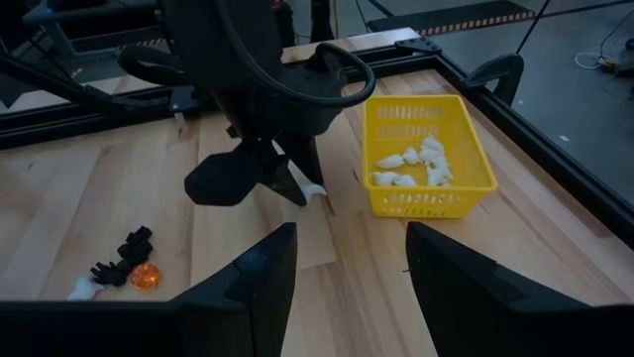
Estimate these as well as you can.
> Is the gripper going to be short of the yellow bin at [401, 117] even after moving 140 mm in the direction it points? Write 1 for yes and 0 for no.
1
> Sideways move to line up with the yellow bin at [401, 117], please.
For the yellow bin at [401, 117]: 87 mm right.
